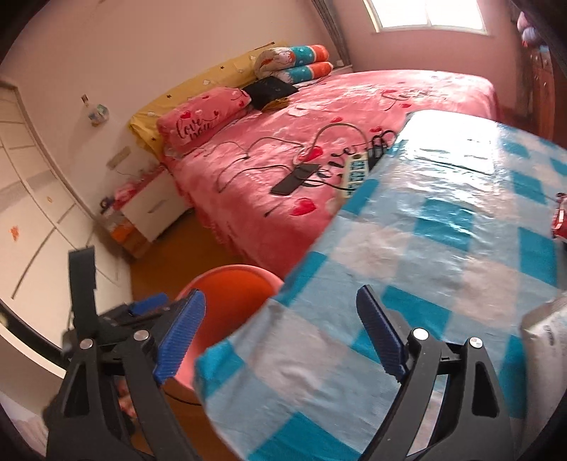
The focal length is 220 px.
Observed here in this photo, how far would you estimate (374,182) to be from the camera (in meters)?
0.289

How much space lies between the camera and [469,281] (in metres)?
0.150

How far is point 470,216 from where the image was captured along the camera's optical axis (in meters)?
0.181

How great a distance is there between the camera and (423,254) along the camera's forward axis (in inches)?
7.63

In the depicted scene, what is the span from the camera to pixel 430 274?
0.178 meters

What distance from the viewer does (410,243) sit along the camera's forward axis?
0.209 m

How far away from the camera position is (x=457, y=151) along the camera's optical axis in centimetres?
23.7

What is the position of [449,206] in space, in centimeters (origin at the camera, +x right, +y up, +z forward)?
(19.8, 3.0, 20.4)

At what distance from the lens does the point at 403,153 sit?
11.50 inches

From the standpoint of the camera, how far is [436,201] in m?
0.218
